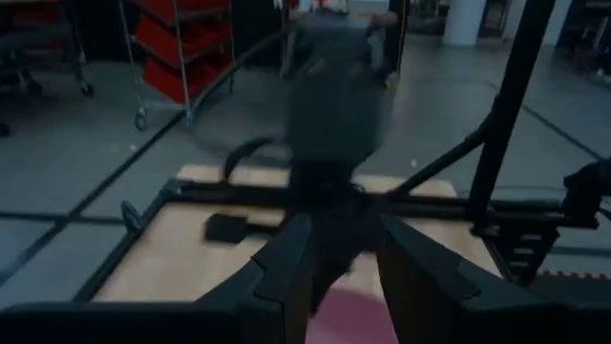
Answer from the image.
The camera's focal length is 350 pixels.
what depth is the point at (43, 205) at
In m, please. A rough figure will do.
~2.1 m

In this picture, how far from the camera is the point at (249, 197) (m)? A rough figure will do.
~0.8 m

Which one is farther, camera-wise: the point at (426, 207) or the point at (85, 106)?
The point at (85, 106)

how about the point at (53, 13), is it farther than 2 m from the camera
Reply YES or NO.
YES

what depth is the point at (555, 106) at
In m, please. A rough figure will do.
~3.8 m

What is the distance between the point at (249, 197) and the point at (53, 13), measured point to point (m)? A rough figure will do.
~3.8 m

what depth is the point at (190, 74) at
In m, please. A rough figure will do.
~3.0 m

